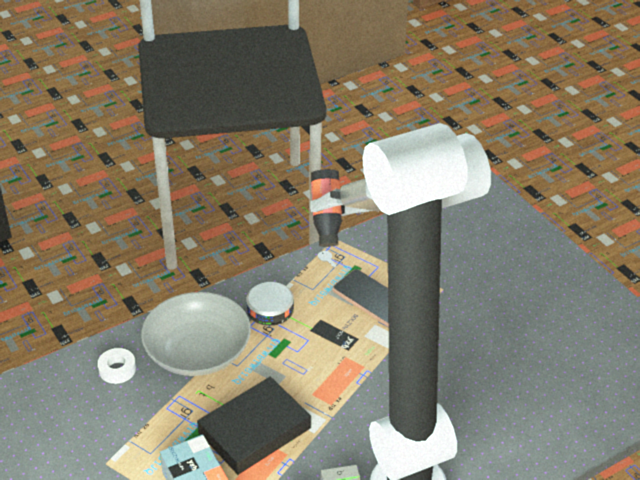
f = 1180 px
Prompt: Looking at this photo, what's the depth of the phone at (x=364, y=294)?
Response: 217 cm.

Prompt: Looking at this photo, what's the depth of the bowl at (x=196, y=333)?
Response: 210 cm.

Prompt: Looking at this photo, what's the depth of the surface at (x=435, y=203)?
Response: 148 cm.

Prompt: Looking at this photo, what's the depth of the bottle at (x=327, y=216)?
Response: 180 cm.

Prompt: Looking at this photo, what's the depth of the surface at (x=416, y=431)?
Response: 170 cm.

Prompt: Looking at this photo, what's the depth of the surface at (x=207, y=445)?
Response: 185 cm.

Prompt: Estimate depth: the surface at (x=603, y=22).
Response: 401 cm.

